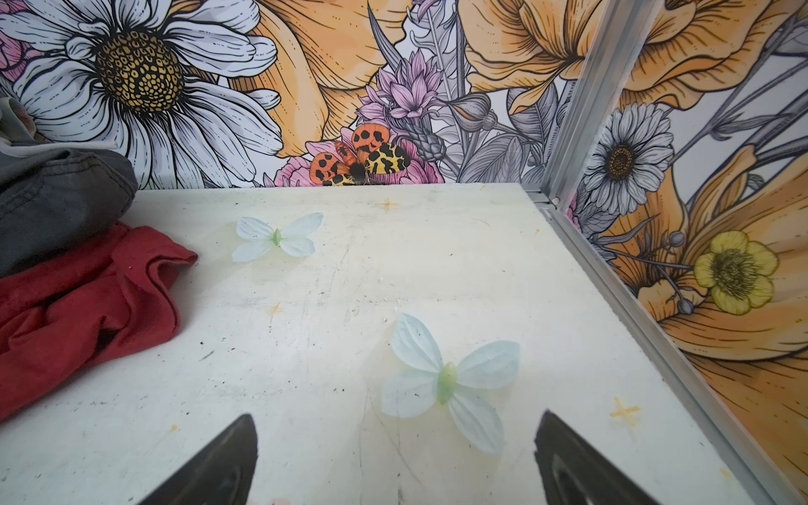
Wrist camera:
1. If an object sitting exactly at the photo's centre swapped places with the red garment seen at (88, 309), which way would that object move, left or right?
Left.
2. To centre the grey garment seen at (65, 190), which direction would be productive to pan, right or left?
Left.
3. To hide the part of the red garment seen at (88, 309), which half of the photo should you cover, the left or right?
Left.
